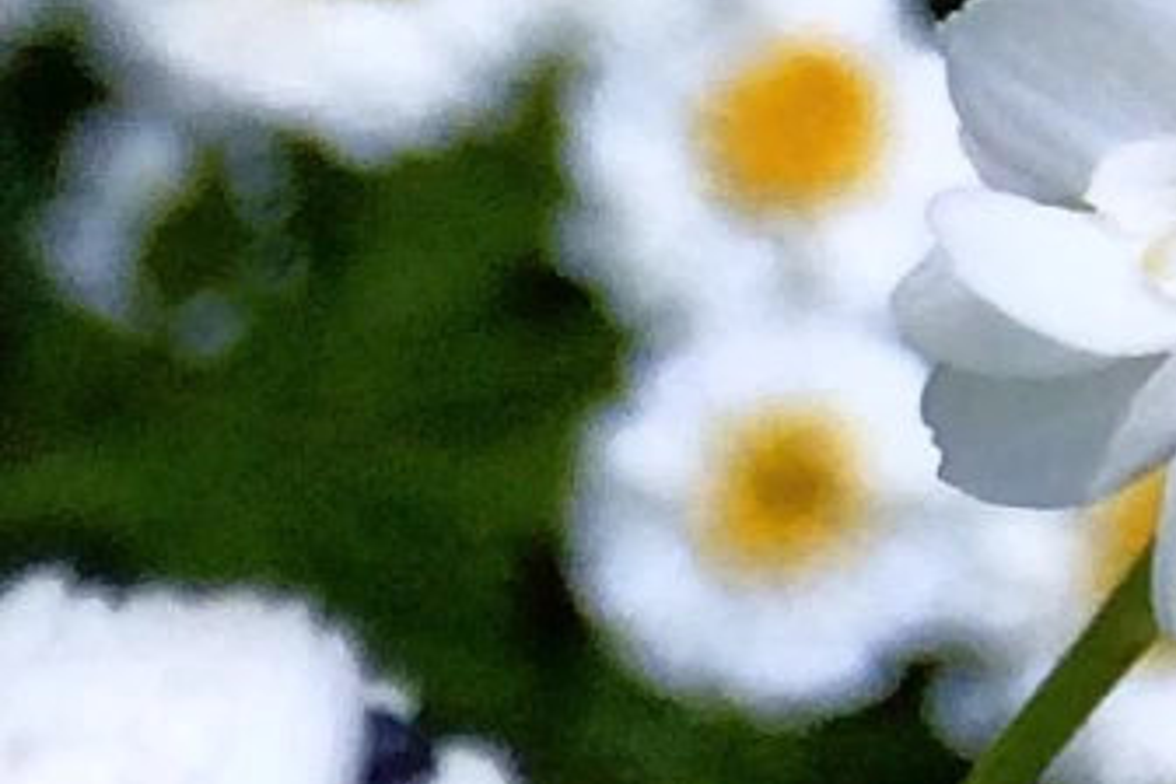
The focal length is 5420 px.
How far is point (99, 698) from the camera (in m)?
0.141
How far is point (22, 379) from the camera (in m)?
0.233
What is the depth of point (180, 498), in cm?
22.3
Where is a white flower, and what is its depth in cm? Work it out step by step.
Location: (771, 519)
Edges: (719, 334), (827, 712)
Apparent size = √((827 - 719)² + (712 - 334)²) = 393 px
True size ≈ 1.7 cm
Depth = focal length · true size / apparent size = 5420 · 1.7 / 393 = 23.4 cm
